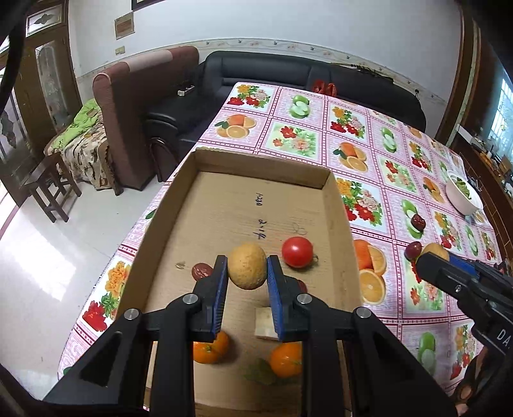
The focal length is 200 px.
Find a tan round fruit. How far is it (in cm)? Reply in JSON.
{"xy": [247, 270], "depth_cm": 10.8}
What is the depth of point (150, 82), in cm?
97.6
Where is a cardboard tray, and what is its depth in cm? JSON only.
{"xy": [260, 167], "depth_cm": 27.7}
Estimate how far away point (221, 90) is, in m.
1.276
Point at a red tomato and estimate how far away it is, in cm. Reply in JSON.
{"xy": [297, 252], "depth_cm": 18.5}
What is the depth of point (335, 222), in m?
0.228
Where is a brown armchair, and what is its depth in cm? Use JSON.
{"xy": [135, 106], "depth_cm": 96.0}
